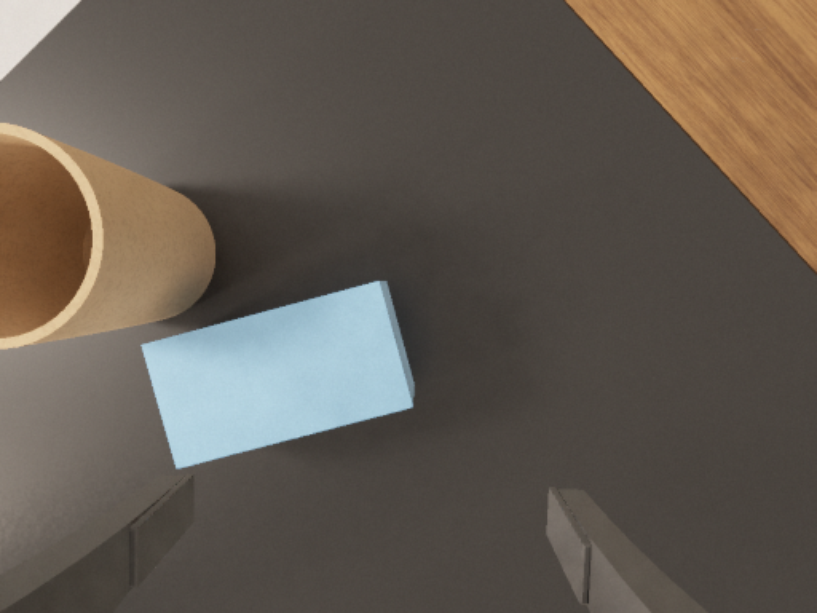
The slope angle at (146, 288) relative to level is 89°.
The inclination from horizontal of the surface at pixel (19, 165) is 89°.
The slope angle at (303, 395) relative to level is 0°.
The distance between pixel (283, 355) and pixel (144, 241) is 6.7 cm.
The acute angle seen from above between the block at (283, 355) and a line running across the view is 15°.
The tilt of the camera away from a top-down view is 3°.
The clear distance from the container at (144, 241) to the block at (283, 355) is 1.0 cm.
